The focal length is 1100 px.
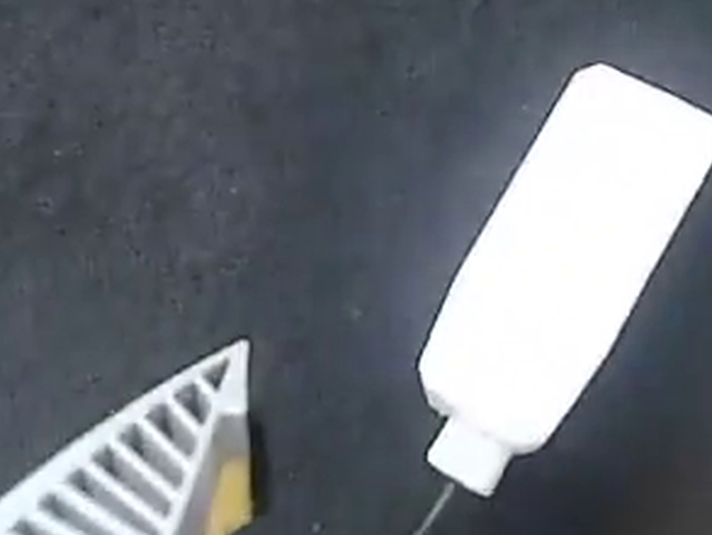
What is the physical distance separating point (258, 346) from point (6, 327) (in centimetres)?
4.1

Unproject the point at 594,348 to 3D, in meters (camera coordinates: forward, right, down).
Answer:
(0.134, 0.028, 0.010)

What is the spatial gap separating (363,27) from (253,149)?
1.05 inches

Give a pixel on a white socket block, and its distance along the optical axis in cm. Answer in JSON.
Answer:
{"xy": [572, 244], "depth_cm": 13.5}

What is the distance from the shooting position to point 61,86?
18.2 cm

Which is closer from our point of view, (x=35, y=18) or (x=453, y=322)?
(x=453, y=322)

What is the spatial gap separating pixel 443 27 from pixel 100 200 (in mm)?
62

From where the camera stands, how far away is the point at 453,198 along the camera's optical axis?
0.560 feet

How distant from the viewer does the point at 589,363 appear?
0.13 m

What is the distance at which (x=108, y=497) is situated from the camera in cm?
10.2

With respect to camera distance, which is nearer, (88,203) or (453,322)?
(453,322)

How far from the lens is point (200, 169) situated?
0.578 feet

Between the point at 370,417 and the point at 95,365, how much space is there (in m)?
0.04

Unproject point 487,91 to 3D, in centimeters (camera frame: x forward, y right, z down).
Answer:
(17.3, 2.1, -2.8)

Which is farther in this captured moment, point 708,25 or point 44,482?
point 708,25

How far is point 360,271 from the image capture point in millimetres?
170

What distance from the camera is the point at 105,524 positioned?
97 mm

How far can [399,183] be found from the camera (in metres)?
0.17
